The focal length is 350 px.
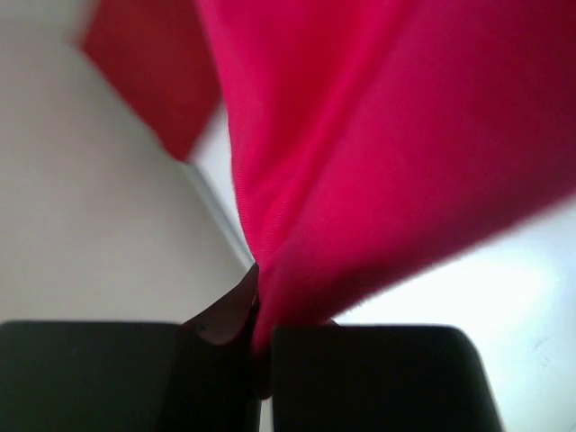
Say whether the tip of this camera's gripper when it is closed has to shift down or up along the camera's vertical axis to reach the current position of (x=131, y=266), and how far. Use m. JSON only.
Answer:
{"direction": "down", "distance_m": 0.036}

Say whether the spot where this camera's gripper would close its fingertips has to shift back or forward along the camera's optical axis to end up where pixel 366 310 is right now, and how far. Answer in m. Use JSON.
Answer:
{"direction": "forward", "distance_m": 0.226}

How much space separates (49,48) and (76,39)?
0.044 m

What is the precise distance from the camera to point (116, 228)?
1.311 ft

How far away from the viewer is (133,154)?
45.4 centimetres

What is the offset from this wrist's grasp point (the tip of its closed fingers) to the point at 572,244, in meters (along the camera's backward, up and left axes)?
(-0.109, -0.002, -0.216)

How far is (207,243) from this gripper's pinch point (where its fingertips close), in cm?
34.0

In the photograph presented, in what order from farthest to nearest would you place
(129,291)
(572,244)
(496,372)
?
(129,291), (496,372), (572,244)

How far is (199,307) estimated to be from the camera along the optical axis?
1.399 ft

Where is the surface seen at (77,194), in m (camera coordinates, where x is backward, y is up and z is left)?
(-0.385, 0.027, 0.231)

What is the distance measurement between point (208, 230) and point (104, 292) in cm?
15.6

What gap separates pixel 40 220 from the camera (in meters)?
0.350

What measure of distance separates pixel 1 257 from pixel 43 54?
0.868 ft

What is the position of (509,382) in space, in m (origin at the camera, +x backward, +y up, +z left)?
(-0.315, -0.147, -0.200)

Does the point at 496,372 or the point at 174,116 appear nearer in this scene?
the point at 496,372

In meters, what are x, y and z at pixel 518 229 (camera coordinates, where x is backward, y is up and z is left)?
(-0.274, -0.008, -0.181)

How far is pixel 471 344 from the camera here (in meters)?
0.034

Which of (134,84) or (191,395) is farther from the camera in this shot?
(134,84)

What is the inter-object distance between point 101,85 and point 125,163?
0.119 m

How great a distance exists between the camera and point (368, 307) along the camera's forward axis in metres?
0.373

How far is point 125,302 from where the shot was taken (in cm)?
37.2

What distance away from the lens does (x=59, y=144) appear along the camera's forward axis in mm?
395

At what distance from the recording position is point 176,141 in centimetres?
42.4

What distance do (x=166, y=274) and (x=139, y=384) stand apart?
411 mm

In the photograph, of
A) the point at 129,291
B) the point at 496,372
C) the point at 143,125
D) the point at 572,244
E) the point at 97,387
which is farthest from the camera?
the point at 143,125

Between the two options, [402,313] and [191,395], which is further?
[402,313]

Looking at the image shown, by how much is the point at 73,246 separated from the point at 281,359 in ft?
1.297
